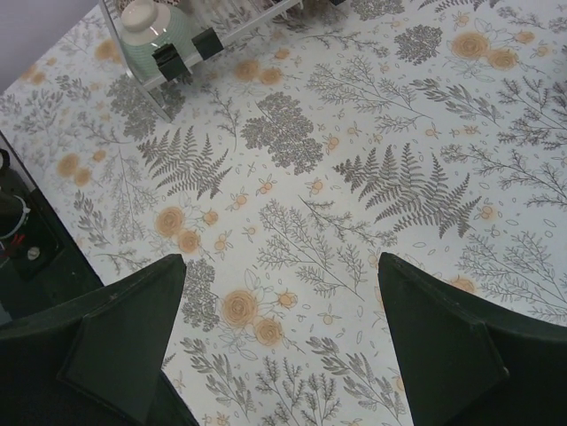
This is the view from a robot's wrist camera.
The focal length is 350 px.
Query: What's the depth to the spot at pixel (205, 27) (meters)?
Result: 0.543 meters.
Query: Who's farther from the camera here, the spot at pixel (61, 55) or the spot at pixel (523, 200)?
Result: The spot at pixel (61, 55).
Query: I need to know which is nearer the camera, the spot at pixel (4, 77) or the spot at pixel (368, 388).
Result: The spot at pixel (368, 388).
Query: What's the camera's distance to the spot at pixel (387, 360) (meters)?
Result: 0.327 meters.
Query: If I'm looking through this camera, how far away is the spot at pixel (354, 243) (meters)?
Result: 0.371 meters.
